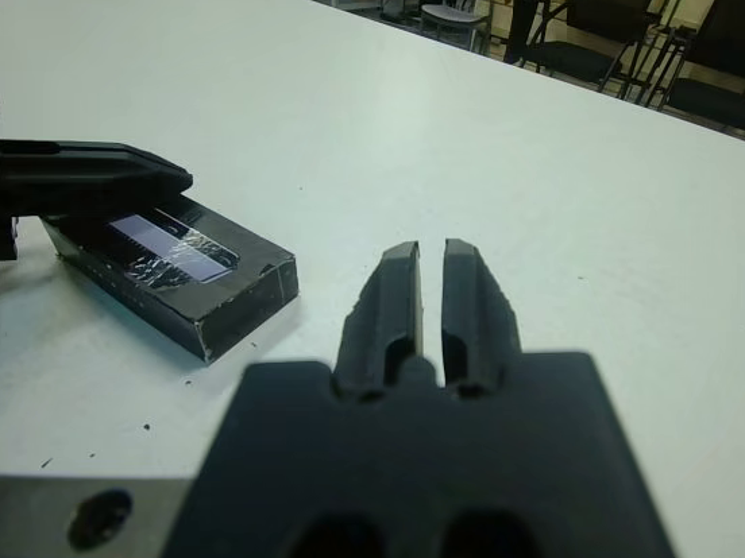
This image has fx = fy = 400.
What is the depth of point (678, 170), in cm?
40.2
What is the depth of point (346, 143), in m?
0.34
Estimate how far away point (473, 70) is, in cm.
55.1
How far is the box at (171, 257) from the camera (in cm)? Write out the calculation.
True size ≈ 5.9 cm
Edges: (134, 311), (205, 208)
Size in the image = sqrt((205 - 134)^2 + (311 - 208)^2) = 125 px
Depth = focal length * true size / size in the image = 400 * 5.9 / 125 = 18.9 cm
